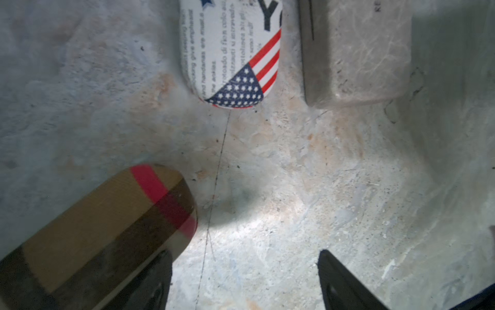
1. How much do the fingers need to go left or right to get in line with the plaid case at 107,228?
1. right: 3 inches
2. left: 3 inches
2. left: 3 inches
